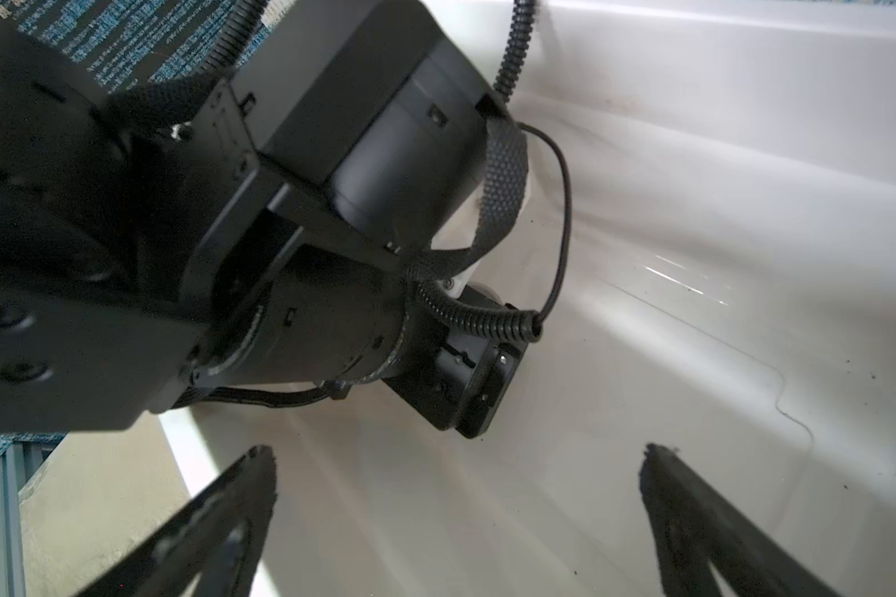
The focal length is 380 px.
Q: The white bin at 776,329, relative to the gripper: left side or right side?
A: right
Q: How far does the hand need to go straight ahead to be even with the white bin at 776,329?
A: 11.9 centimeters
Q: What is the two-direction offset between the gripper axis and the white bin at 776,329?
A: right 18.9 centimeters; down 5.0 centimeters
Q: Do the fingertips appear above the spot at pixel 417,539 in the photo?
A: yes
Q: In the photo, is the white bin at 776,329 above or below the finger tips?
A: above
